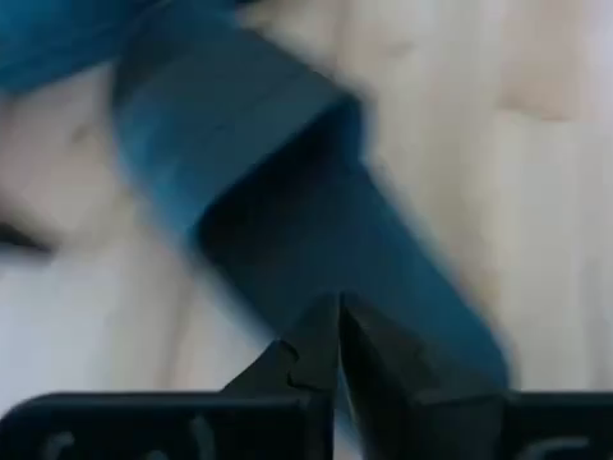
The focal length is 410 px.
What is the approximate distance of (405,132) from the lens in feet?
0.723

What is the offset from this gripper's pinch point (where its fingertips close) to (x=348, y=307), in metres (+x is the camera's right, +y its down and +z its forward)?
(0.001, -0.003, -0.018)

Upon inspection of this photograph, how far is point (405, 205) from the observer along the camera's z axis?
207mm

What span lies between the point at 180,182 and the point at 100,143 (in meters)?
0.083

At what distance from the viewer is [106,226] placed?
0.192 metres

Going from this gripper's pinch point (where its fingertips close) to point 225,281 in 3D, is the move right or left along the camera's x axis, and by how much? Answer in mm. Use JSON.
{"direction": "left", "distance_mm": 45}

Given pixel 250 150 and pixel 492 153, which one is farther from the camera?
pixel 492 153

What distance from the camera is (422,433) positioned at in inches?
2.02

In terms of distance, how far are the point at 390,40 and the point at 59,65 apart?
0.181 m

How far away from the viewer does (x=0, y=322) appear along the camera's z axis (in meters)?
0.175

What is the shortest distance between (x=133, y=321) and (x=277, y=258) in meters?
0.069

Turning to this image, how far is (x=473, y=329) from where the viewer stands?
17.5 centimetres

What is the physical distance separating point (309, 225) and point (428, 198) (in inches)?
2.51

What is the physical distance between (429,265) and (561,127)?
120mm

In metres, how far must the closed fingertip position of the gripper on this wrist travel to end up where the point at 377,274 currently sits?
0.078

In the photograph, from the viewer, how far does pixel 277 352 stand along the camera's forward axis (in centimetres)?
6.9

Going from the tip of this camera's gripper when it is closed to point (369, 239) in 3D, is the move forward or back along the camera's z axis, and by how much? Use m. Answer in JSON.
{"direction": "forward", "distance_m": 0.080}

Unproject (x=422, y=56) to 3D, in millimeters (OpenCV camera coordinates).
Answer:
(66, -99, 237)

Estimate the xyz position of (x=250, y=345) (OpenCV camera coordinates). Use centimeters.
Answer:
(-2.4, 5.1, 18.0)

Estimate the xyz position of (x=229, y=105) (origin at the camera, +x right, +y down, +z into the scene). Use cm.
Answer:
(-3.0, -4.9, 16.2)

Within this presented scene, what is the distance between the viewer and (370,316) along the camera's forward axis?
8.7cm

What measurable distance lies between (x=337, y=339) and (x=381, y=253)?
0.114m

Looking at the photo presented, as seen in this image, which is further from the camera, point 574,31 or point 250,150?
point 574,31

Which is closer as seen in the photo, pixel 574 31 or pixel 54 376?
pixel 54 376

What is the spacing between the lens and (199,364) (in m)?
0.176
